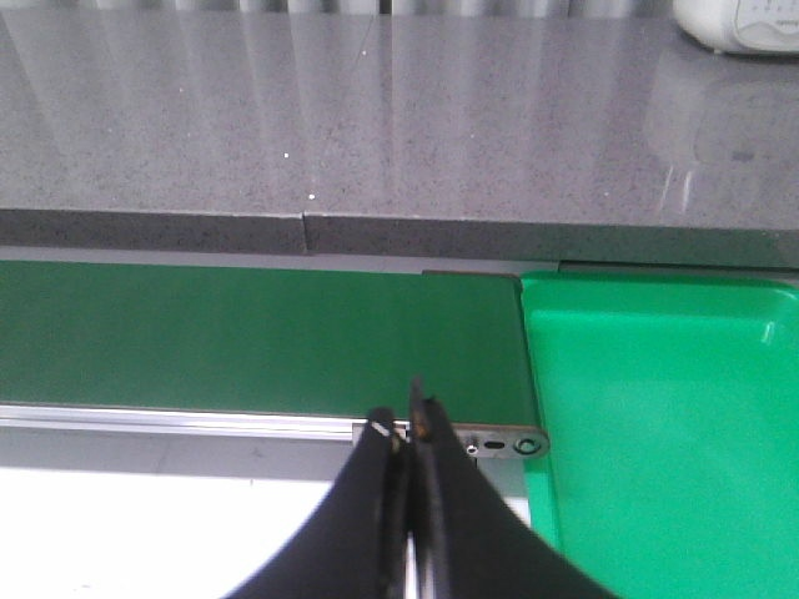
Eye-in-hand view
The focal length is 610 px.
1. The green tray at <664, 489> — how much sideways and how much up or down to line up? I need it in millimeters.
Right: 179 mm, down: 209 mm
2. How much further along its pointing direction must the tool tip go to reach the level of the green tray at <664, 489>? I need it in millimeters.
Approximately 252 mm
